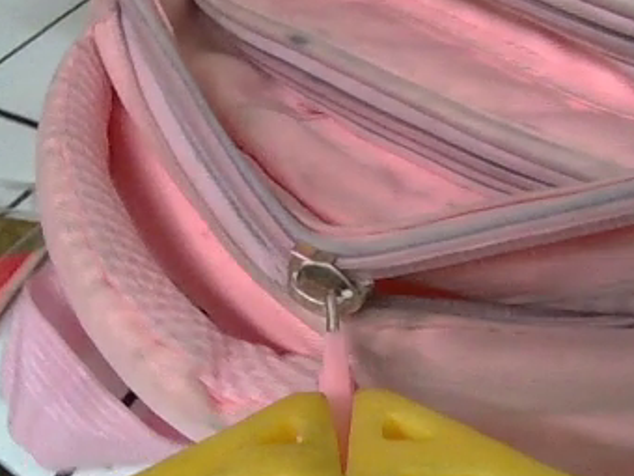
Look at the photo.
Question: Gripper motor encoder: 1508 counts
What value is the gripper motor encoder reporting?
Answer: The gripper motor encoder is reporting 1508 counts.

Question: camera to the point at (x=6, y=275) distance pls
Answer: Estimated at 224 millimeters.

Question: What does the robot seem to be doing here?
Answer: It seems to be working a zipper by holding its pull tab.

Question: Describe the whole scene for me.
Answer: A worn pink bag with several zipped sections fills most of the view, with a padded, textured strap curving down the left side. Two yellow gripper fingers come in from the bottom and hold a pink pull tab attached to a silver-coloured metal slider. Part of a white surface with dark lines shows at the left edge.

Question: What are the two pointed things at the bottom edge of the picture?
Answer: Yellow gripper fingers

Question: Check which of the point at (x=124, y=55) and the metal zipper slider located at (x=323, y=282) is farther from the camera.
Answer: The point at (x=124, y=55).

